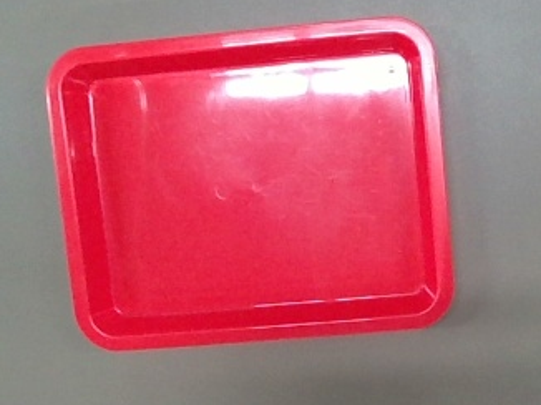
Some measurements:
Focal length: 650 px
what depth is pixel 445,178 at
21.3 in
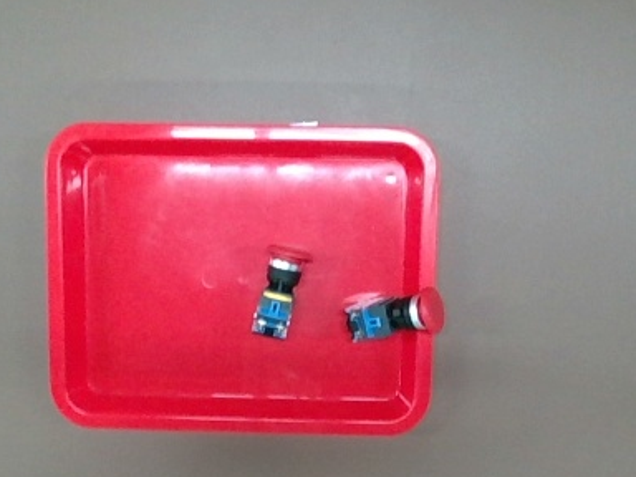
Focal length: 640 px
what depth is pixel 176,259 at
22.7 in
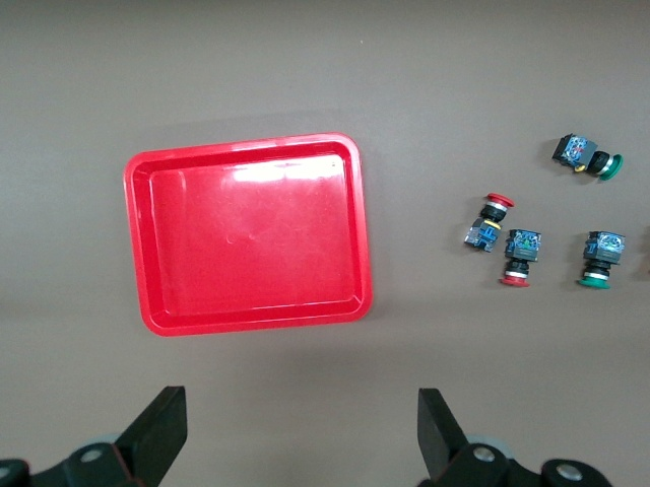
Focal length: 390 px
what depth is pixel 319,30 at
21.5 in
